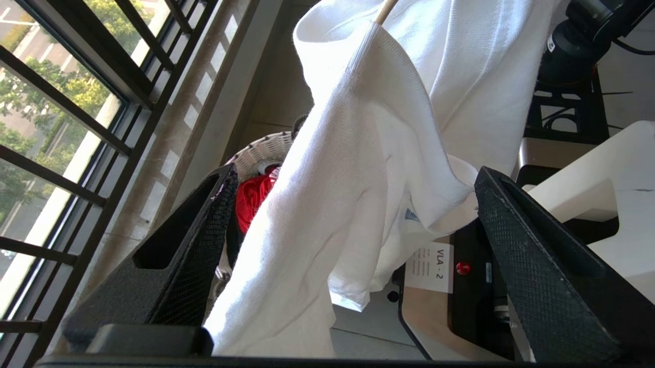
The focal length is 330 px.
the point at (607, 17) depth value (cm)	45
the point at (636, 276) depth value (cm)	29
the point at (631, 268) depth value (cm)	29
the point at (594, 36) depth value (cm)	48
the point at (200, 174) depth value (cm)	94
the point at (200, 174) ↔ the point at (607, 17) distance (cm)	91
